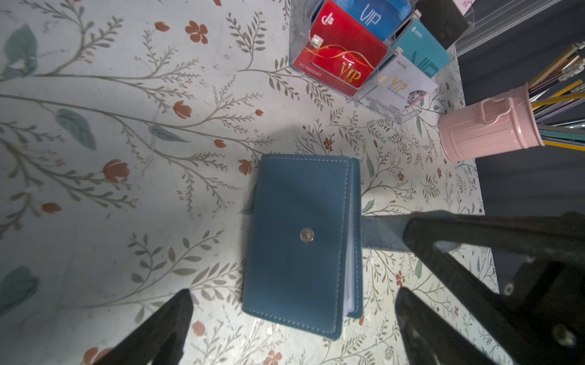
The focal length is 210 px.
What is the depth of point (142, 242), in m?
0.12
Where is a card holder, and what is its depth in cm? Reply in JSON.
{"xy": [303, 280], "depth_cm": 12.8}
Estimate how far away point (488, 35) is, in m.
0.52
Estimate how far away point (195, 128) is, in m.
0.14
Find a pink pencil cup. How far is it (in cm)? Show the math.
Location: (492, 127)
Edge pixels: (481, 101), (495, 154)
Apparent size = sqrt((495 - 481)**2 + (154 - 101)**2) = 55 px
True size ~ 8.7 cm
Depth = focal length * true size / apparent size = 210 * 8.7 / 55 = 33.2 cm
